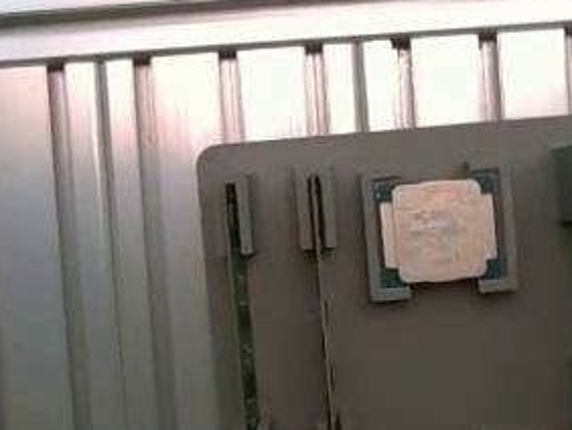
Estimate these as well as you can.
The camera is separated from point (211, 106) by 370 millimetres.
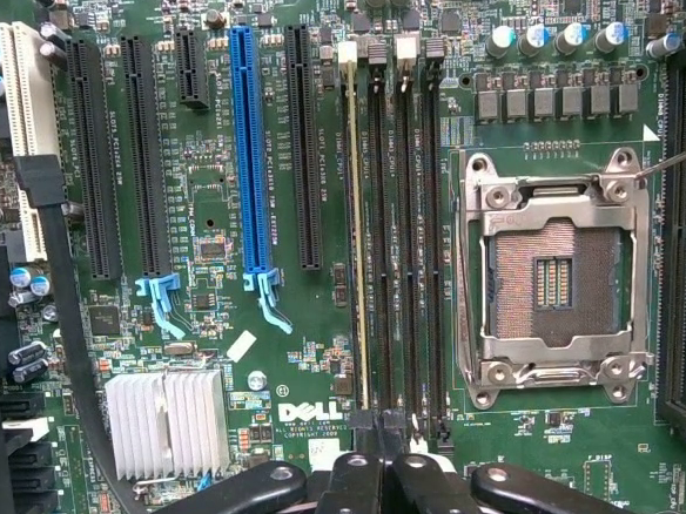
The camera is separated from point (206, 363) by 190 millimetres.
